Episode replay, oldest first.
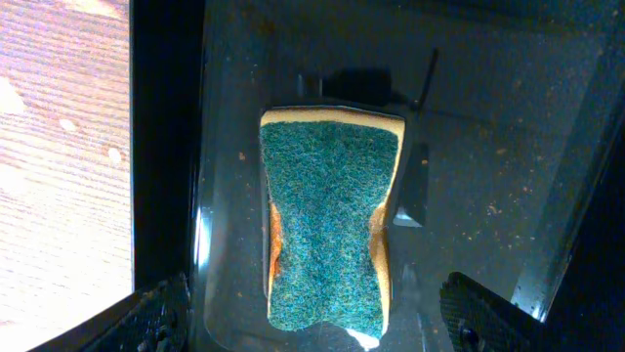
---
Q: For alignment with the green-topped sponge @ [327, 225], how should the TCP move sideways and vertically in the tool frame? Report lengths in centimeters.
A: Right: 0.6 centimetres, up: 0.2 centimetres.
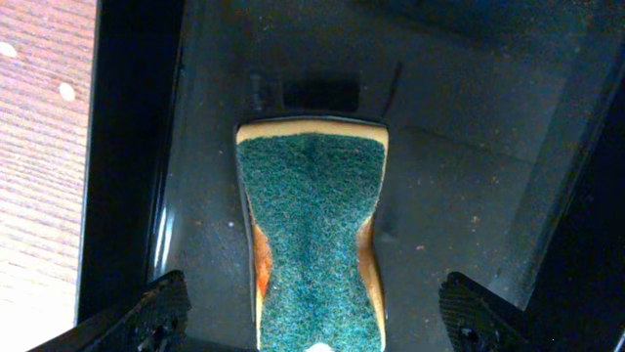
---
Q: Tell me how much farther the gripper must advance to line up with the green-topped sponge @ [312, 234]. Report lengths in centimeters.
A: 2.2 centimetres.
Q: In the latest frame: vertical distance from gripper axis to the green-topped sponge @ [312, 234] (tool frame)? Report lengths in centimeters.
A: Up: 0.4 centimetres.
